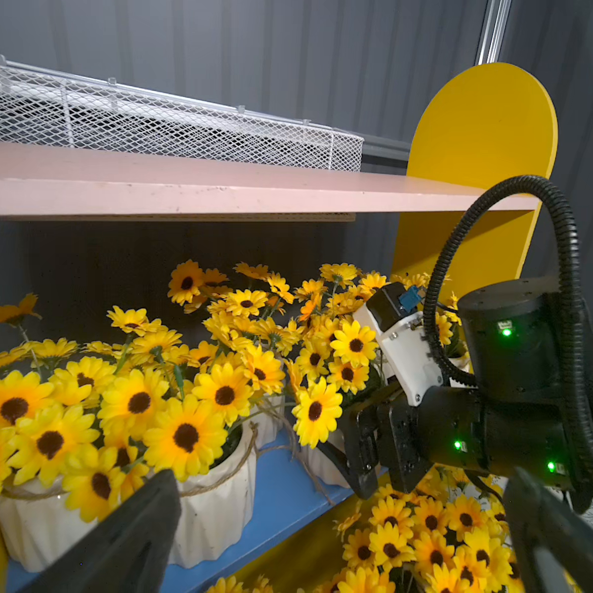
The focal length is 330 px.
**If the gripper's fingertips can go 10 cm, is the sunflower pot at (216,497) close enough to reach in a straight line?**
No

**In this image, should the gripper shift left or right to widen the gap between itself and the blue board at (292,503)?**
Right

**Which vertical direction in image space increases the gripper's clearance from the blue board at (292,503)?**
Up

